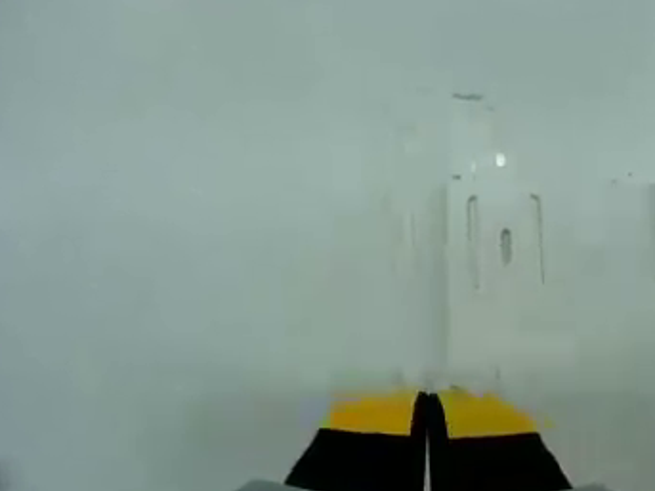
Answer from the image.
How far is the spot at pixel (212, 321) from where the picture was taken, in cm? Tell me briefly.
The camera sees the spot at pixel (212, 321) at a depth of 16.8 cm.
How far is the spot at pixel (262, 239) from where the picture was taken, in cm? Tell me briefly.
The camera sees the spot at pixel (262, 239) at a depth of 16.8 cm.
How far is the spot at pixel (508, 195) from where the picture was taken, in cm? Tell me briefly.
The camera sees the spot at pixel (508, 195) at a depth of 14.8 cm.
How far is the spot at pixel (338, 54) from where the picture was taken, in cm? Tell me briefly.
The camera sees the spot at pixel (338, 54) at a depth of 17.3 cm.
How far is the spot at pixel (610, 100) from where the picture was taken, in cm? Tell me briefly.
The camera sees the spot at pixel (610, 100) at a depth of 14.3 cm.
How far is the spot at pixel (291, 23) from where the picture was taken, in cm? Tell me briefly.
The camera sees the spot at pixel (291, 23) at a depth of 18.2 cm.
